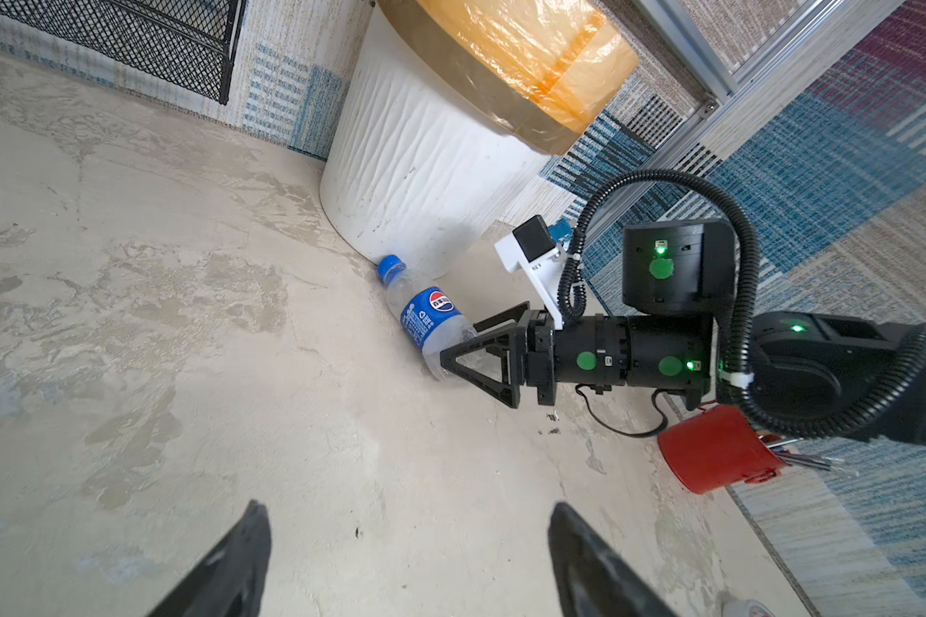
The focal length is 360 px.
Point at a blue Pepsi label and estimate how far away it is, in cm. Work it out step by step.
Pixel: (431, 308)
Endpoints: (408, 332), (446, 296)
Span in pixels = sqrt((446 - 408)^2 + (332 - 296)^2) = 52 px
True span: about 5.4 cm
Distance from the camera = focal length * true span / span in pixels = 360 * 5.4 / 52 = 37.4 cm
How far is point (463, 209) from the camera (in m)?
0.393
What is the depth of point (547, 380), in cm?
29.7
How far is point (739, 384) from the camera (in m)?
0.234
